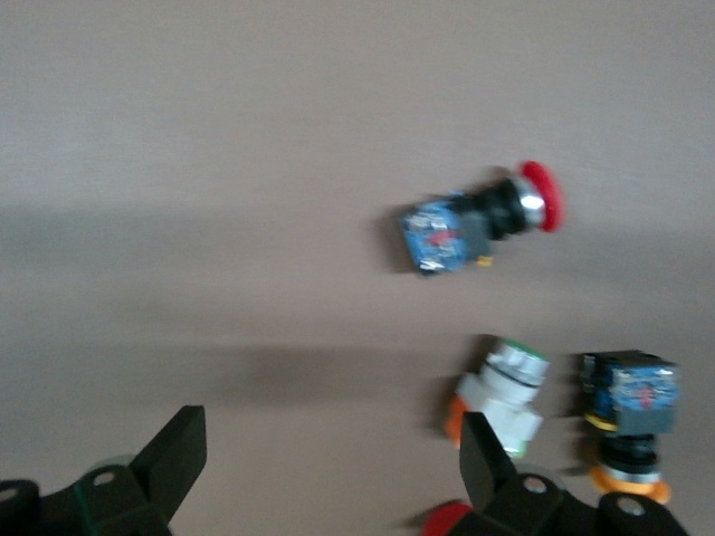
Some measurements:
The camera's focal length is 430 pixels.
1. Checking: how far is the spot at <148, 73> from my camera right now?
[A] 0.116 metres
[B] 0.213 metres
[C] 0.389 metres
B
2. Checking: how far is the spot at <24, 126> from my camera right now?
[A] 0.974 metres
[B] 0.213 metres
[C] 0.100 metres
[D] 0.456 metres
B
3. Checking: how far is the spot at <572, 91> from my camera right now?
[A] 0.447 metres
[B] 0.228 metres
B
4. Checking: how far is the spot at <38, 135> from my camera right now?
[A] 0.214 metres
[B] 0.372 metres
A
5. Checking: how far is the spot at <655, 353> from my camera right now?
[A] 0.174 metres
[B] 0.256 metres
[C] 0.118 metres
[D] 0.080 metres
B
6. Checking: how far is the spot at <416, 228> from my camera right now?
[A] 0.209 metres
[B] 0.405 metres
A
